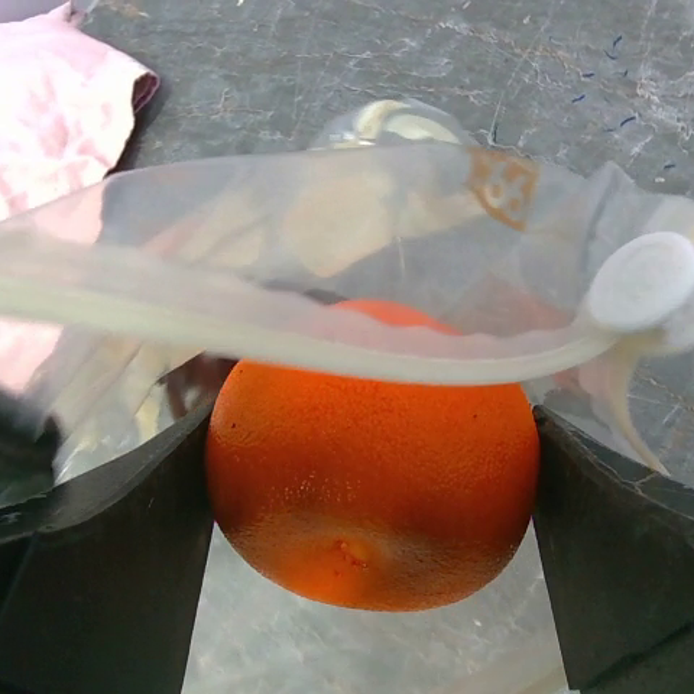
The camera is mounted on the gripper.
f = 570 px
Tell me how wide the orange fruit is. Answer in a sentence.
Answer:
I'd estimate 2.7 in.
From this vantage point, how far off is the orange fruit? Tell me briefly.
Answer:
4.2 in from the camera.
